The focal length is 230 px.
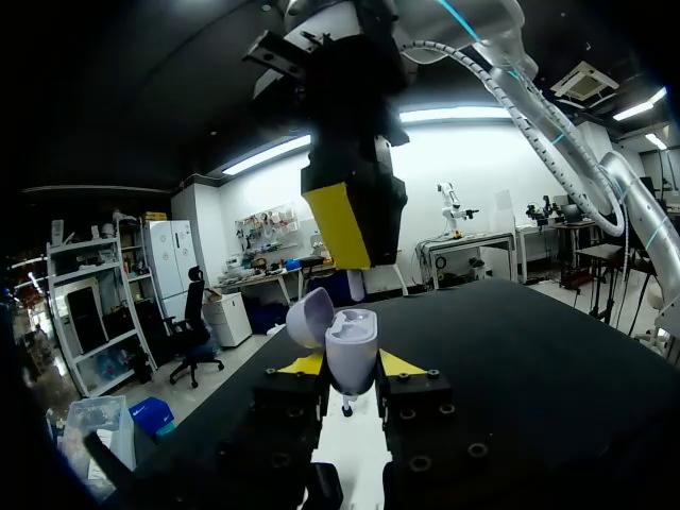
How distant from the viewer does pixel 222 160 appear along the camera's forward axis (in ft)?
9.160

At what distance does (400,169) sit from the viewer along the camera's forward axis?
2.845 metres

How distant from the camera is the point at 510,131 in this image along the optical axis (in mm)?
2446

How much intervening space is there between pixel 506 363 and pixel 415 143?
126.39 inches

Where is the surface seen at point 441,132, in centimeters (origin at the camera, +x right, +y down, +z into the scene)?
(124.9, -196.9, 266.7)

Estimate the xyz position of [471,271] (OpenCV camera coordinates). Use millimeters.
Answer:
(1565, 55, 2760)

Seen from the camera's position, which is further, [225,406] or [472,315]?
[472,315]

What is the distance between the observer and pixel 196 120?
207.9 cm

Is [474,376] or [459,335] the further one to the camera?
[459,335]

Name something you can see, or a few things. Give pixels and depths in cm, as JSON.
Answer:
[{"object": "lilac earbud case", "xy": [351, 344], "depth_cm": 9.4}]

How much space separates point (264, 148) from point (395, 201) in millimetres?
3382

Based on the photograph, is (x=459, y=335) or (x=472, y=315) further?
(x=472, y=315)

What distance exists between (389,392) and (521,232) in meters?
3.053

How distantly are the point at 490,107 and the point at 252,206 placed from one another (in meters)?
3.937

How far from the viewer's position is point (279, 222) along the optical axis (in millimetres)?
3212

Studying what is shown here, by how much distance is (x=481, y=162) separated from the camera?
2616 mm

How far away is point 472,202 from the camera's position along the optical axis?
271.2 centimetres

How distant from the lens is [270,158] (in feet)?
10.421
